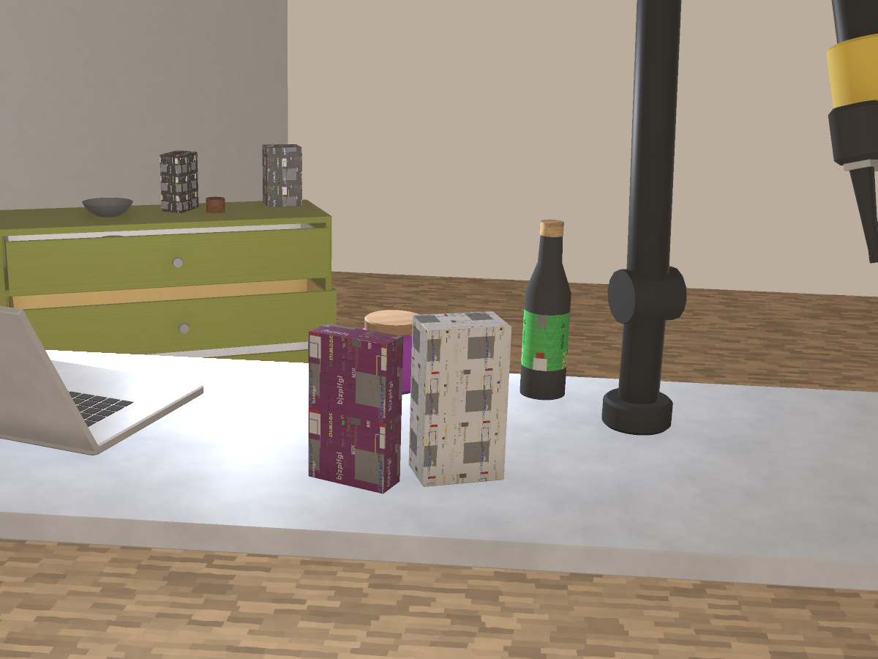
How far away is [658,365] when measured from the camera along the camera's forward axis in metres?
1.435

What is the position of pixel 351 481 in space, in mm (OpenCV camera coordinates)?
(-93, 162, 1262)

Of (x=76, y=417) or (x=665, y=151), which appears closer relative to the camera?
(x=76, y=417)

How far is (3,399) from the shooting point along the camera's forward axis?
1297 millimetres

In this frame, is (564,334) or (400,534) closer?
(400,534)

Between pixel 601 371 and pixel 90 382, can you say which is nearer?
pixel 90 382

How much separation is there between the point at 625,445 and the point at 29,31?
155.00 inches

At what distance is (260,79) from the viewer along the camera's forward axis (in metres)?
6.195

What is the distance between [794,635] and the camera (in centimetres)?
272.7

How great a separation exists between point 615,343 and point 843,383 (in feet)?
3.021

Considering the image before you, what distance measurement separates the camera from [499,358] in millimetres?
1251

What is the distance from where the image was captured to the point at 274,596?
2.822m

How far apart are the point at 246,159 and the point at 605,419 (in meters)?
4.977

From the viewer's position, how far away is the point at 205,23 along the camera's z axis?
5692 mm

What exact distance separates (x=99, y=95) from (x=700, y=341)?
2.767m

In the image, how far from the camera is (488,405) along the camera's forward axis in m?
1.263

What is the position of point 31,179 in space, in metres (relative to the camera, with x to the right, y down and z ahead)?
(-1.641, -0.602, 4.761)
